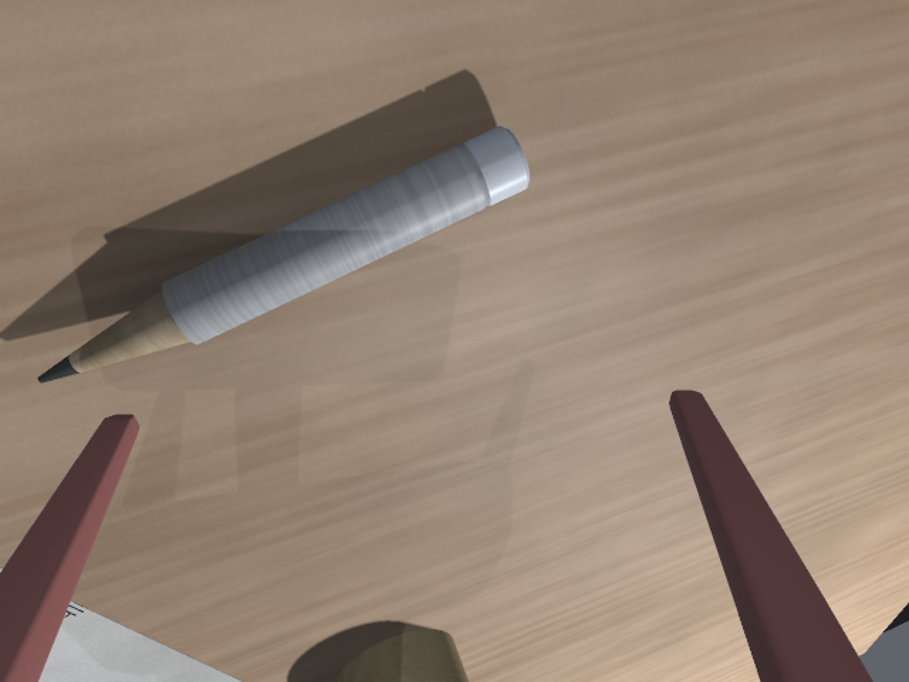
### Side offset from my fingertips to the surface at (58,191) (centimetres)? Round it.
left by 6 centimetres

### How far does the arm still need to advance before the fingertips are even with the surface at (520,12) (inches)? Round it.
2 inches

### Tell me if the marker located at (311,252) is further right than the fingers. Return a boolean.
false

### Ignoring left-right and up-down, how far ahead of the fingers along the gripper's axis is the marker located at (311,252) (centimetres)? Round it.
3 centimetres

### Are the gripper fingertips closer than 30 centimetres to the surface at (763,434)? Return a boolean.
true

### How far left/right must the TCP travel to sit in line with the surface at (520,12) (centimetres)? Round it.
right by 2 centimetres

